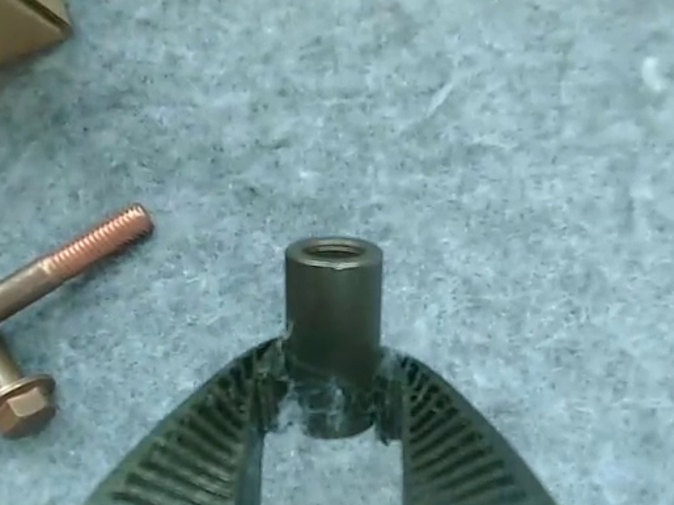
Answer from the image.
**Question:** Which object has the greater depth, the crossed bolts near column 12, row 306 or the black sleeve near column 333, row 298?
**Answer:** the crossed bolts

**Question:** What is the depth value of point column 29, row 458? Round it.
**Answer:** 18 centimetres

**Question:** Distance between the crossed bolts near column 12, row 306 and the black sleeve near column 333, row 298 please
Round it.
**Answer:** 11 centimetres

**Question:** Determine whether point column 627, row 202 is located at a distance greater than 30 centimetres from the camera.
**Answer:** no

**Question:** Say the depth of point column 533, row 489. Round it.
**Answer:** 8 centimetres

